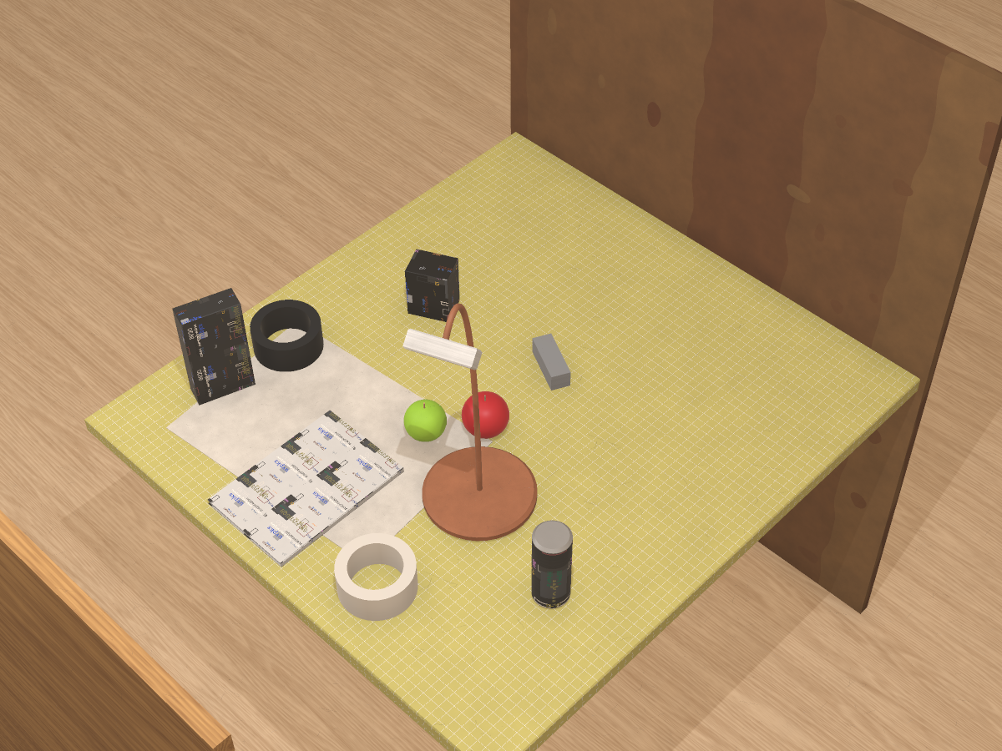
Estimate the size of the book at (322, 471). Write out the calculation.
Real size ≈ 23.1 cm
Endpoints: (244, 533), (366, 438)
Size in the image = √((366 − 244)² + (533 − 438)²) = 155 px
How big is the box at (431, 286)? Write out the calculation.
Real size ≈ 10.4 cm
Endpoints: (425, 316), (439, 254)
Size in the image = √((439 − 425)² + (316 − 254)²) = 64 px
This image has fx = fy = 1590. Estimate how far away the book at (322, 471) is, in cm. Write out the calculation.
Distance = focal length × real size / size in the image = 1590 × 23.1 / 155 = 237.0 cm
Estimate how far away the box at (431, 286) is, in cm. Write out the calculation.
Distance = focal length × real size / size in the image = 1590 × 10.4 / 64 = 258.4 cm
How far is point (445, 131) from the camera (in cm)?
379.9
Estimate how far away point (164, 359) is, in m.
3.309
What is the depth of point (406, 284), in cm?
246.7
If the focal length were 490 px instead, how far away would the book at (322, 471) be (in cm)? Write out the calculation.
Distance = focal length × real size / size in the image = 490 × 23.1 / 155 = 73.0 cm
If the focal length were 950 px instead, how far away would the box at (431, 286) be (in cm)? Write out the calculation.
Distance = focal length × real size / size in the image = 950 × 10.4 / 64 = 154.4 cm
